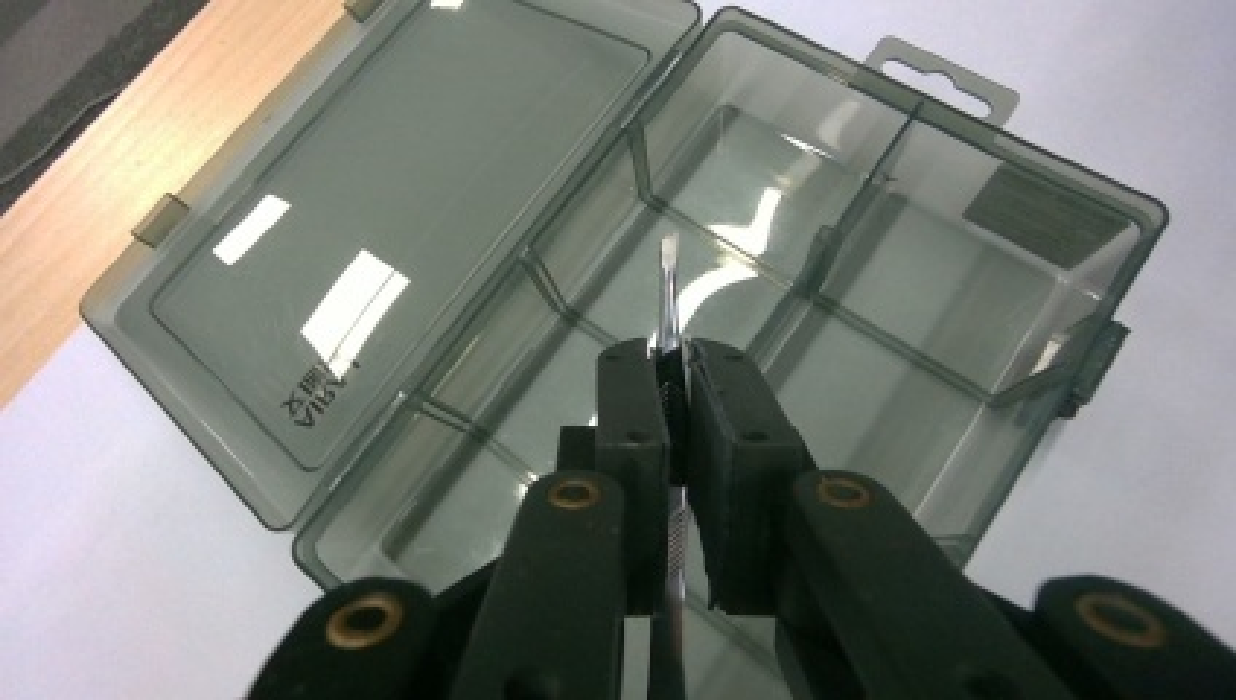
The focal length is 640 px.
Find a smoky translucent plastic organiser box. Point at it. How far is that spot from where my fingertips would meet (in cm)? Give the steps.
Where the fingertips would meet: pixel (672, 392), depth ≈ 11.4 cm
Smoky translucent plastic organiser box: pixel (910, 258), depth ≈ 19.8 cm
Forward = object depth − fingertip depth = 19.8 − 11.4 = 8.4 cm
Right of the fingertips ≈ 8.2 cm
Down from the fingertips ≈ -3.6 cm
Straight-line distance = √(forward² + right² + down²) = √(8.4² + 8.2² + (-3.6)²) = 12.3 cm
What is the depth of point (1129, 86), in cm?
20.7
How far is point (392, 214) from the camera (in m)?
0.23
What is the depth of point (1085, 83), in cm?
21.0
